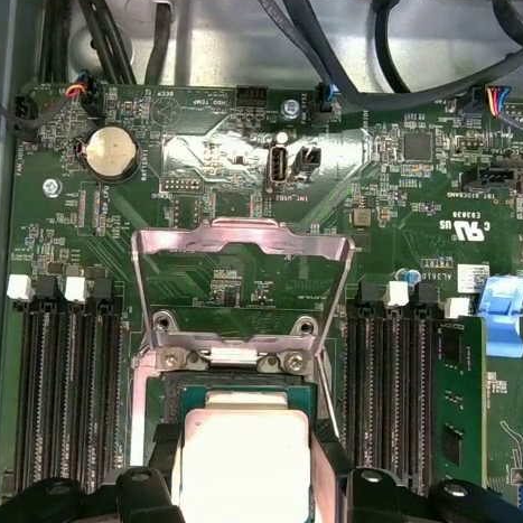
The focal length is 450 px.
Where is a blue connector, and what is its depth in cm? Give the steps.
Position in the image: (504, 293)
Endpoints: (499, 356), (504, 276)
Size in pixels = sqrt((504 - 499)**2 + (356 - 276)**2) = 80 px
True size ~ 3.1 cm
Depth = focal length * true size / size in pixels = 450 * 3.1 / 80 = 17.4 cm
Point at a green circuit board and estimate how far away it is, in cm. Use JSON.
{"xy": [382, 187], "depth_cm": 17.8}
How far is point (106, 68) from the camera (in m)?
0.192
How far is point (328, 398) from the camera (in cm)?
16.8
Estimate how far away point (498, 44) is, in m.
0.196
